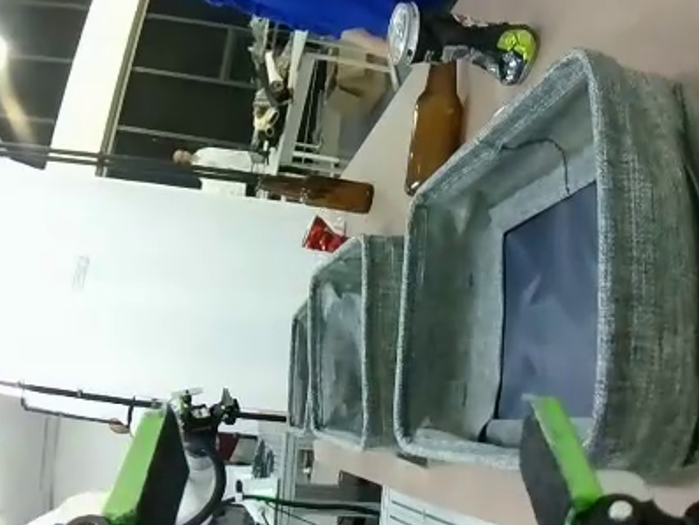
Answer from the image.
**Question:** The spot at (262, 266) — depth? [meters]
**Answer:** Roughly 2.364 m.

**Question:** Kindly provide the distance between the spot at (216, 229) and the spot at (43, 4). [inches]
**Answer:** Roughly 167.8 in.

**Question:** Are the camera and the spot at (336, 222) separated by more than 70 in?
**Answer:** No.

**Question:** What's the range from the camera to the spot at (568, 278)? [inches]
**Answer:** Roughly 17.1 in.

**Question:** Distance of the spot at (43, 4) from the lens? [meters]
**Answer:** Roughly 5.122 m.

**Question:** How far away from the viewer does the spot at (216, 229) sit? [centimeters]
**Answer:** Roughly 238.2 cm.

